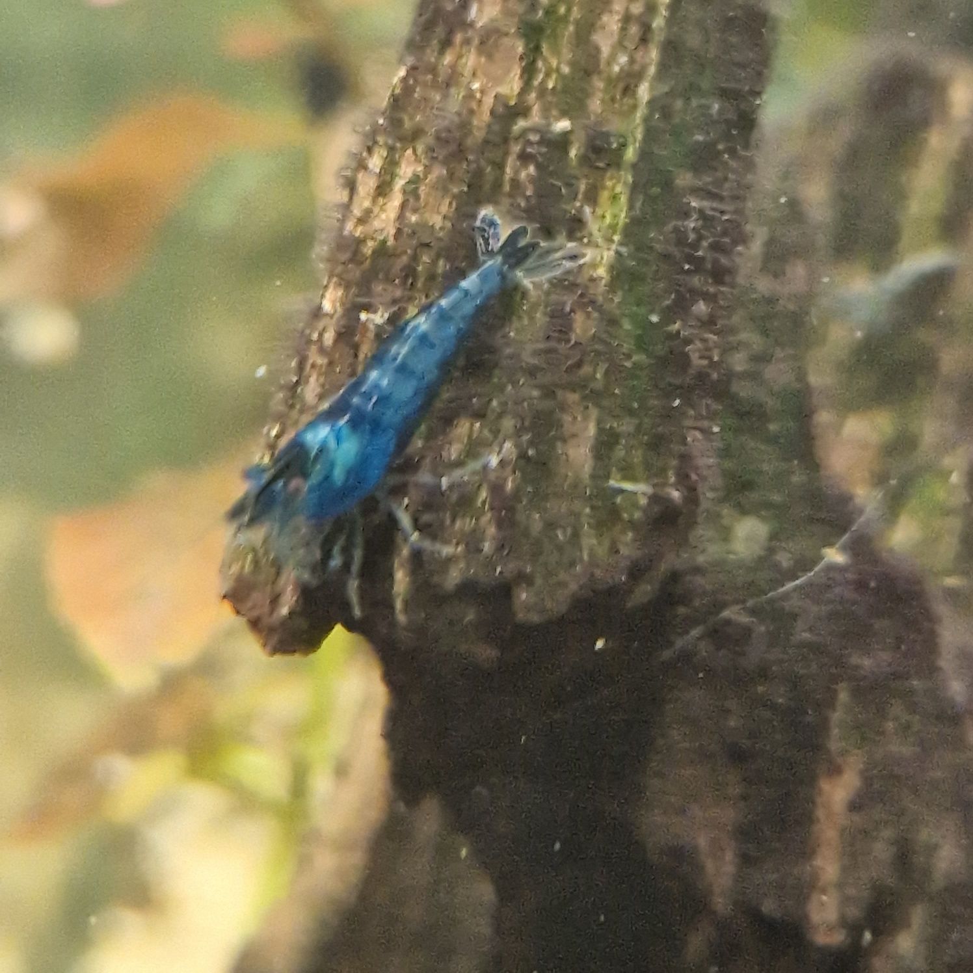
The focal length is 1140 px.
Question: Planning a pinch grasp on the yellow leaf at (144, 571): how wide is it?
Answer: 16 millimetres

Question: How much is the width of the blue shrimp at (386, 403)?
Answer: 4 millimetres

